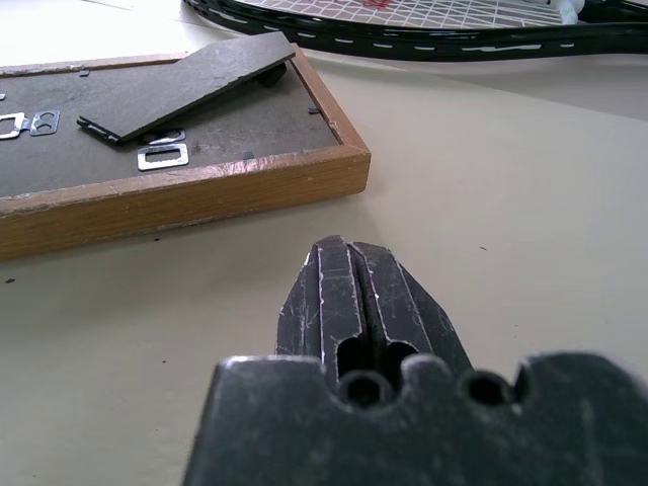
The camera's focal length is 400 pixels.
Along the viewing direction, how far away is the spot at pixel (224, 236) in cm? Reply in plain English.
The camera is 15.3 cm from the spot at pixel (224, 236).

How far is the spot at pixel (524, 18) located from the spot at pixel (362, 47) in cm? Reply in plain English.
15.2 cm

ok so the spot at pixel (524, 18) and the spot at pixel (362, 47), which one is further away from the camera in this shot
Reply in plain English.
The spot at pixel (524, 18) is the farther one.

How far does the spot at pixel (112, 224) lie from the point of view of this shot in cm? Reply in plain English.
The spot at pixel (112, 224) sits about 14.3 cm away.

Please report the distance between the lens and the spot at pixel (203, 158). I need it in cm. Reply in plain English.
Roughly 15.4 cm from the viewpoint.

